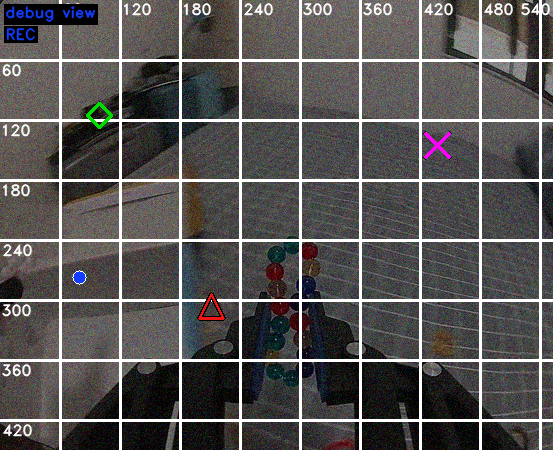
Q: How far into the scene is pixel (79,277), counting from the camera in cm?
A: 26
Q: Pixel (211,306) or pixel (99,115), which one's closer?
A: pixel (211,306)
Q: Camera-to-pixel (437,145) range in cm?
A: 83
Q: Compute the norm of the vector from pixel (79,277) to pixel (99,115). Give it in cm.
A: 78
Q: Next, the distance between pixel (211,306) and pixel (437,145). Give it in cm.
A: 100
